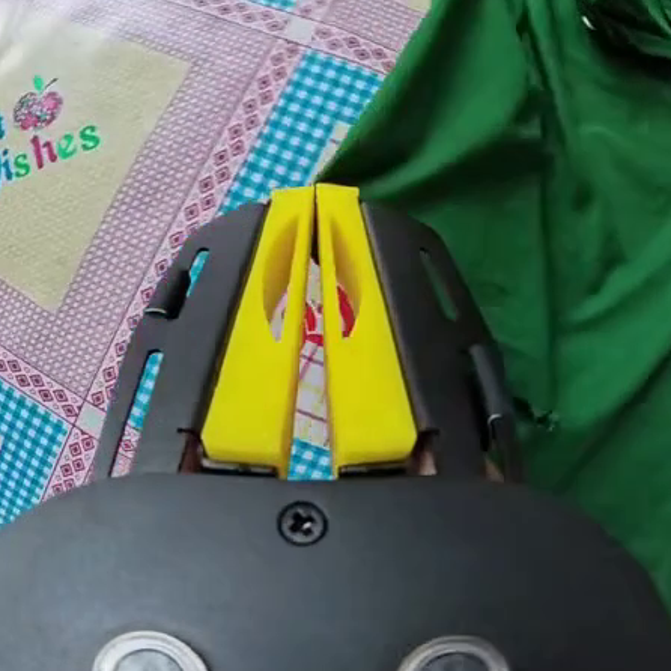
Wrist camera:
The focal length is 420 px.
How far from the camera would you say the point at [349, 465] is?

The depth is 2.8 in.

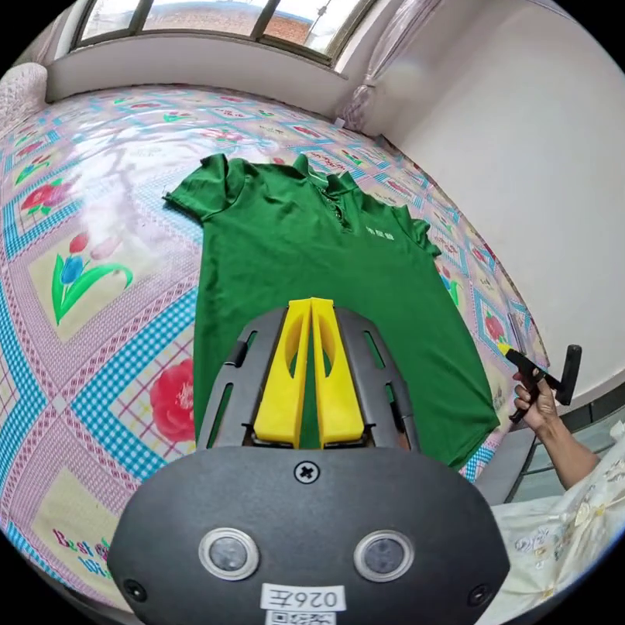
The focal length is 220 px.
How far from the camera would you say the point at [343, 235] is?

The depth is 17.6 in.

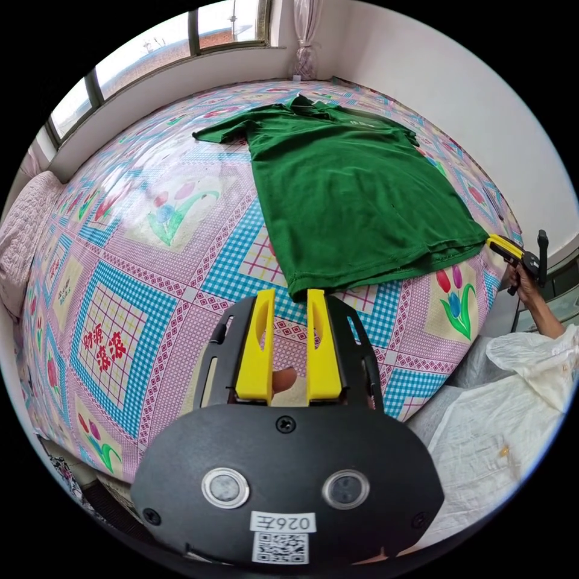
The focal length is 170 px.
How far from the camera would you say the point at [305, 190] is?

The depth is 9.6 in.

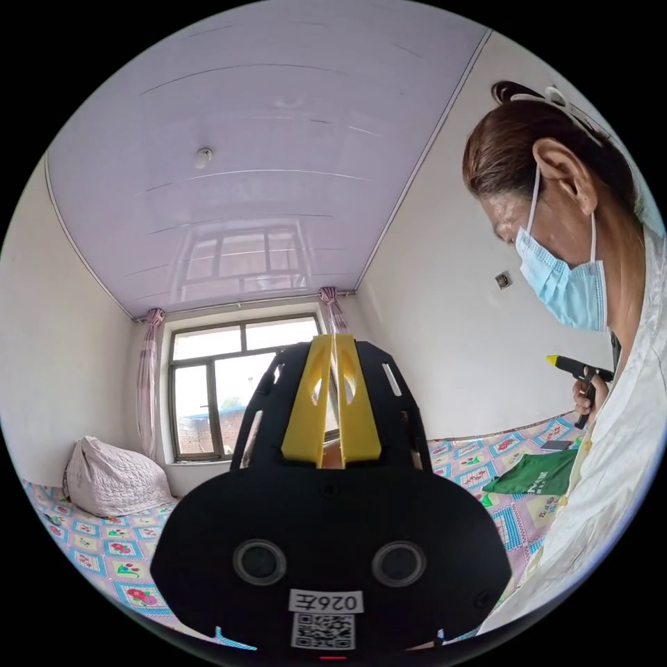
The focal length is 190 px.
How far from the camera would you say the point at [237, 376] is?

The depth is 93.4 in.

